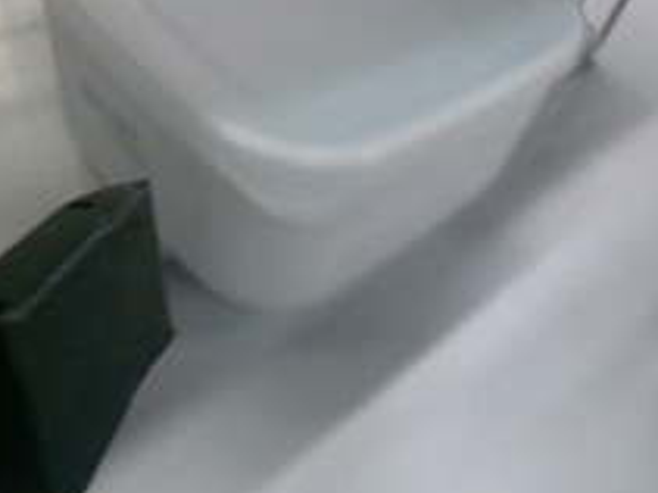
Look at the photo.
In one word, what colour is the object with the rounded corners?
White
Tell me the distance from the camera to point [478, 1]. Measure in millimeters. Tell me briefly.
The camera depth at point [478, 1] is 177 mm.
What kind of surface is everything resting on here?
It looks like a smooth, pale surface with a soft shadow falling across it.
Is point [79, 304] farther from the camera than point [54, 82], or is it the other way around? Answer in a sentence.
Comparing point [54, 82] and point [79, 304], the more distant object is point [54, 82].
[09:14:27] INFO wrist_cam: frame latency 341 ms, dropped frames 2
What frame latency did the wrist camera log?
341 ms
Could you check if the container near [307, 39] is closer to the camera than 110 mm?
no
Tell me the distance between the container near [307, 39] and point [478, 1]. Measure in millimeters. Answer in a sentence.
The estimated distance from point [478, 1] to the container near [307, 39] is 54 mm.
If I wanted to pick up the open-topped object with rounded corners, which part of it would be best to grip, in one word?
Rim
